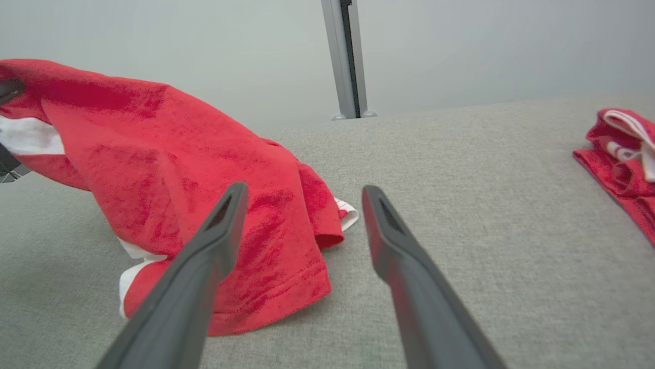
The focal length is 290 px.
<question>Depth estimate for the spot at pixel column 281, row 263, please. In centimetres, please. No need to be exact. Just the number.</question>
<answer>18</answer>
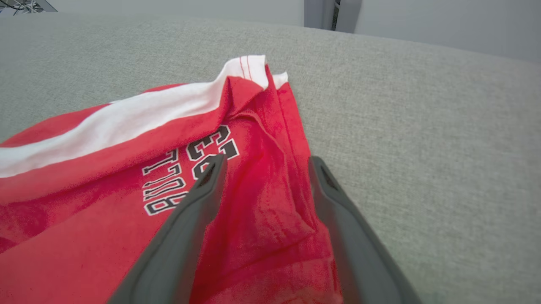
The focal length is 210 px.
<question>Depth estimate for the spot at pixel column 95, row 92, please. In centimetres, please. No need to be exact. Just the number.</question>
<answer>17</answer>
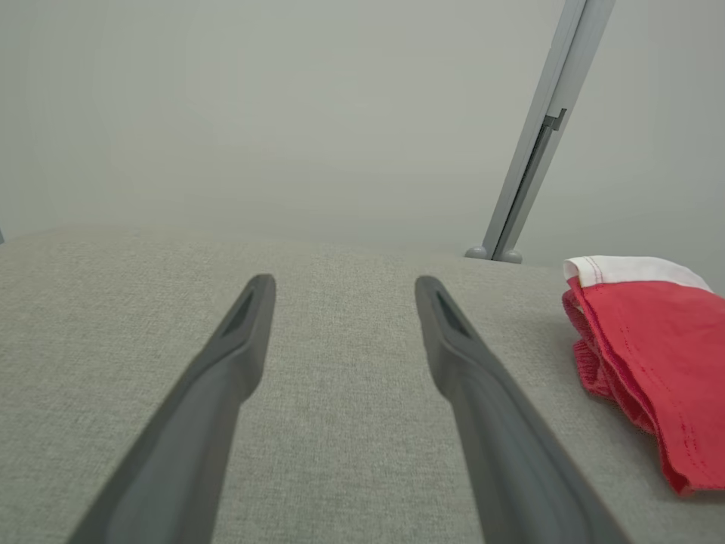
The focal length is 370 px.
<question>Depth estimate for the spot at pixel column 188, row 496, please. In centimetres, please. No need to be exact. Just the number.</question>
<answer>6</answer>
